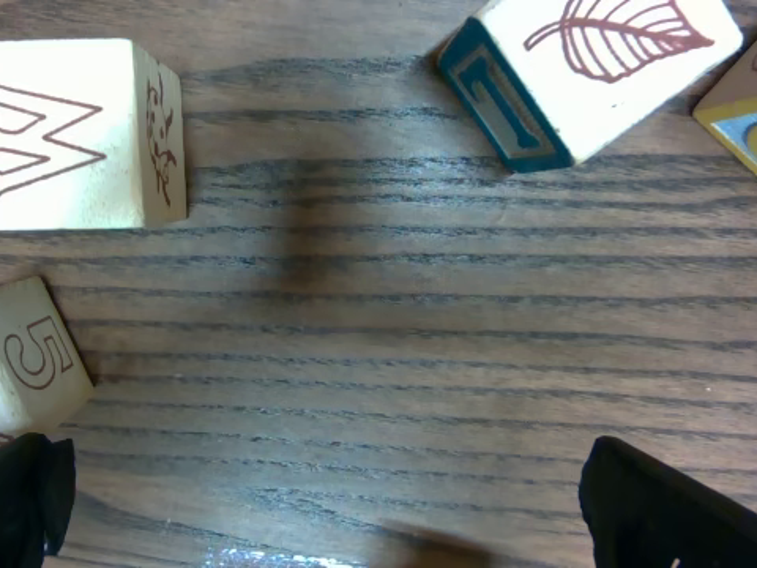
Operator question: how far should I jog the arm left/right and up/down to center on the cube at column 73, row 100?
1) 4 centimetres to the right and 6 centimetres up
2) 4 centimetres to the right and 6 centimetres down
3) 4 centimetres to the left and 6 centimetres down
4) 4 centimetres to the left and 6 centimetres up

4) 4 centimetres to the left and 6 centimetres up

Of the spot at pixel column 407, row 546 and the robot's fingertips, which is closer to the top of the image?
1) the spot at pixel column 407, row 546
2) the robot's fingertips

2) the robot's fingertips

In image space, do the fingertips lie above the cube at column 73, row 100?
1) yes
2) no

2) no

